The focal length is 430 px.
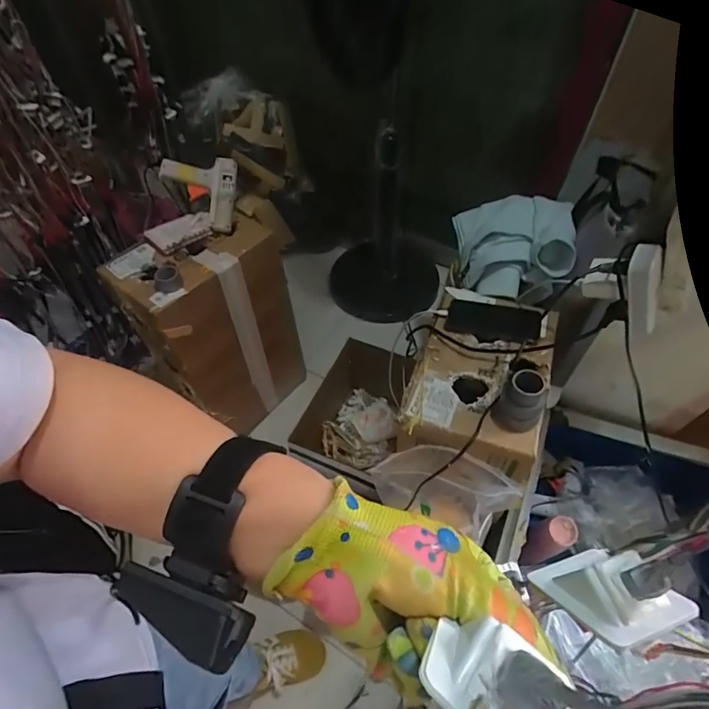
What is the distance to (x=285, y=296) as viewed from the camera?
3.522 feet

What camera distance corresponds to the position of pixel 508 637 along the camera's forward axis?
0.550 feet

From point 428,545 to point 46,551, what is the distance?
45.8 centimetres

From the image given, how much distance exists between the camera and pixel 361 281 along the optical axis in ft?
6.420

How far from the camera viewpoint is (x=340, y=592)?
20.5cm

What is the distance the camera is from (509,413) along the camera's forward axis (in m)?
0.657

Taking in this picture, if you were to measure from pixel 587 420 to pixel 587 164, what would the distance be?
0.711m

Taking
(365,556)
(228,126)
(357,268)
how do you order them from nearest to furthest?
(365,556) → (228,126) → (357,268)

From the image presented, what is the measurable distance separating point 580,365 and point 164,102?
1.264 meters

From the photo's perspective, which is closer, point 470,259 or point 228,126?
point 470,259

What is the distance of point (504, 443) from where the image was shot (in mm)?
650

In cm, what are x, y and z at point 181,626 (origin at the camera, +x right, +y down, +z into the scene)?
(-8.4, 13.2, 20.9)

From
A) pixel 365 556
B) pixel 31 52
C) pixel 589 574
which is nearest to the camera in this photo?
pixel 365 556

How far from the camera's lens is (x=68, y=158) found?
1.002m

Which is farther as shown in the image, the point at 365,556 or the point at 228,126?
the point at 228,126

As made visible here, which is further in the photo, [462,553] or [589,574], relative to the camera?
[589,574]

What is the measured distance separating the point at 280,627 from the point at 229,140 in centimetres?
157.3

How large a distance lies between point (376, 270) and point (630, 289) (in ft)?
4.365

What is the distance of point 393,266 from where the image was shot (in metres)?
1.839

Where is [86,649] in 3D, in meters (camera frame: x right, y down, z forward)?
(-0.199, 0.220, 0.323)

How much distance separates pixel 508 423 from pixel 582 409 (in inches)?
16.65

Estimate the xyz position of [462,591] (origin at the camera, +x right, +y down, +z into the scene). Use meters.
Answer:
(0.049, 0.107, 0.195)

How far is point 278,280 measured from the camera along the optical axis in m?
1.029
